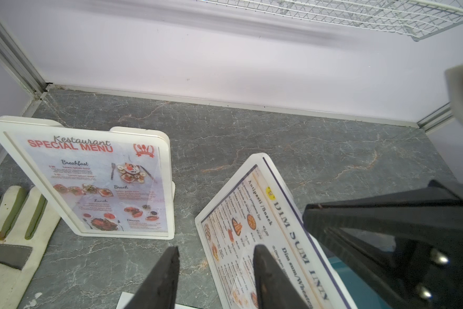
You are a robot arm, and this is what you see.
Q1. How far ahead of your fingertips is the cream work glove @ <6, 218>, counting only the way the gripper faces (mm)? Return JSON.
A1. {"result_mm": 163}

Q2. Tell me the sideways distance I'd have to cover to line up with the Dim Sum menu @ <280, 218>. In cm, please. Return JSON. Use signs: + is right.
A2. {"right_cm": 6.3}

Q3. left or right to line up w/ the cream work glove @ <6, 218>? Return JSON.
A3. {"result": "left"}

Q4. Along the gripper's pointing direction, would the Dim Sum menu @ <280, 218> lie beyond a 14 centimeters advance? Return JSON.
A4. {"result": false}

